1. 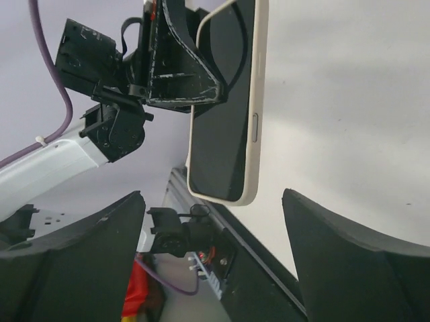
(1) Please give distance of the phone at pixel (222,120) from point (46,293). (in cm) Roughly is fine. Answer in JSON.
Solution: {"estimate_cm": 15}
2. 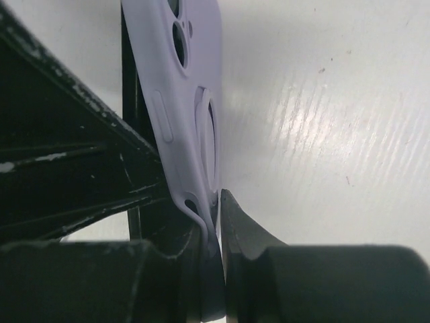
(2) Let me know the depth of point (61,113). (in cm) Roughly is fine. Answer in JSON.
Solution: {"estimate_cm": 7}
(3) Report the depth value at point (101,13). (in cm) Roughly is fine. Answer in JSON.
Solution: {"estimate_cm": 15}
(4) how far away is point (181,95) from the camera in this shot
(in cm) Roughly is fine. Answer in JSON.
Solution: {"estimate_cm": 9}
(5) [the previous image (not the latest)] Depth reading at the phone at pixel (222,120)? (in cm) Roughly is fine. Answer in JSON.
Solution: {"estimate_cm": 19}
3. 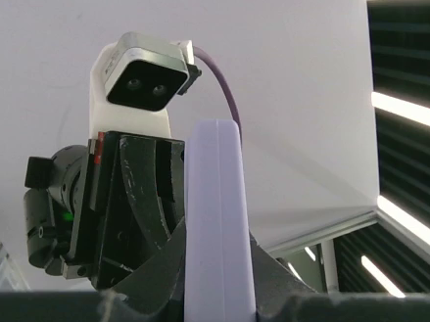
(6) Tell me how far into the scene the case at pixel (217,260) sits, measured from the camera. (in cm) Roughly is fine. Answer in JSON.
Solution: {"estimate_cm": 8}
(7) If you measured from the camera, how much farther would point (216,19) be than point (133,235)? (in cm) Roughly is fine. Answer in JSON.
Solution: {"estimate_cm": 52}
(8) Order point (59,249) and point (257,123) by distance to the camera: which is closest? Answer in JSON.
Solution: {"estimate": "point (59,249)"}
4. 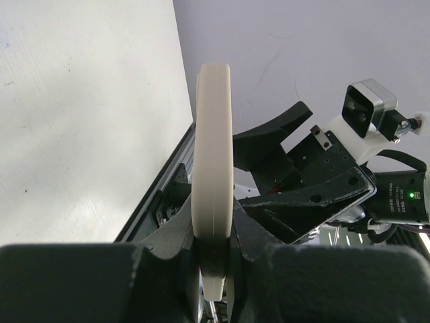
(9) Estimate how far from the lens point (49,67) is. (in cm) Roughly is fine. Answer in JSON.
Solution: {"estimate_cm": 30}
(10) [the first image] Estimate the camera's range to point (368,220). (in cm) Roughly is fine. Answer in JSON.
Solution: {"estimate_cm": 30}
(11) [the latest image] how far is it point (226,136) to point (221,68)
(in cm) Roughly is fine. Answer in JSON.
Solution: {"estimate_cm": 4}
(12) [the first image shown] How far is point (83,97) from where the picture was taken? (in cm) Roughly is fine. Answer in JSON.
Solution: {"estimate_cm": 66}
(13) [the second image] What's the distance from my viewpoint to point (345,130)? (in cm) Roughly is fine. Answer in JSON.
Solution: {"estimate_cm": 16}
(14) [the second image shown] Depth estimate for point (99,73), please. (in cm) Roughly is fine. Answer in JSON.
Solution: {"estimate_cm": 16}
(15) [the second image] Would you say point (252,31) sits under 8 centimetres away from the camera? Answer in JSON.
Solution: {"estimate": false}
